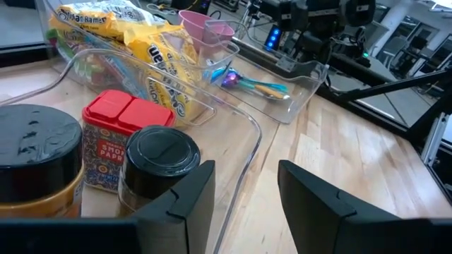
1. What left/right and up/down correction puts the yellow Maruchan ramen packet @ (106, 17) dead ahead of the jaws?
6.2 inches to the left / 3.5 inches up
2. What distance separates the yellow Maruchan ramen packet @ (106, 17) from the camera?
10.8 inches
